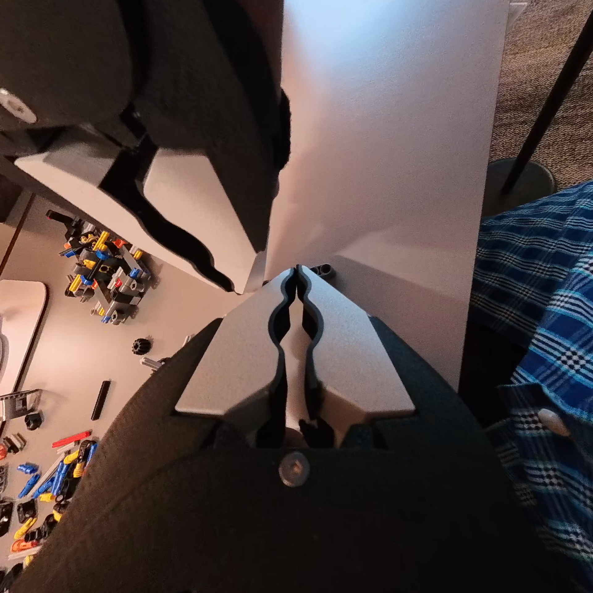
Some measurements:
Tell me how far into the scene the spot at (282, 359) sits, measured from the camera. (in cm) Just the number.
7.8
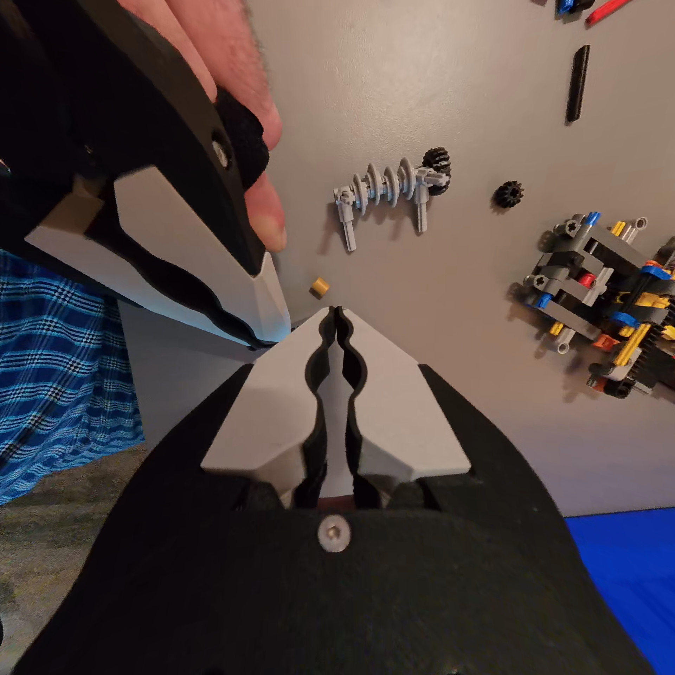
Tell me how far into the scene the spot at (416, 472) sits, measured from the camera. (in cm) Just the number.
6.3
